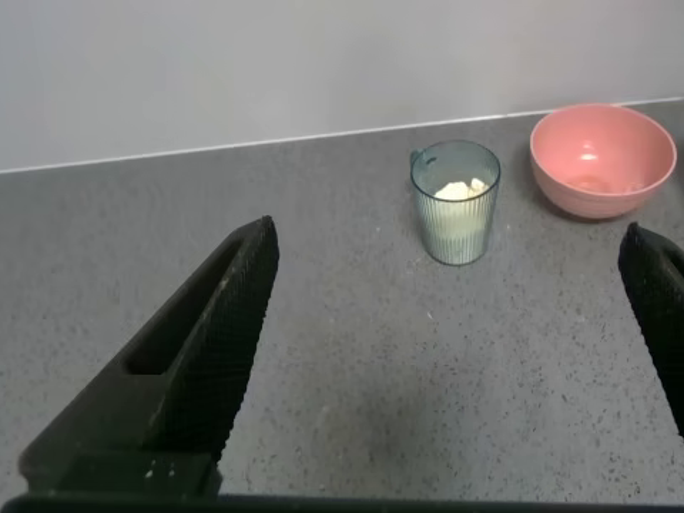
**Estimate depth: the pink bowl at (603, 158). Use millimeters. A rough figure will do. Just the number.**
537

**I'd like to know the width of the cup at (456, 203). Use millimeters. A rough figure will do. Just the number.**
73

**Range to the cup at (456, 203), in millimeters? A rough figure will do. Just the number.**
407

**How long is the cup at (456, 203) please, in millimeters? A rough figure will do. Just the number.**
129

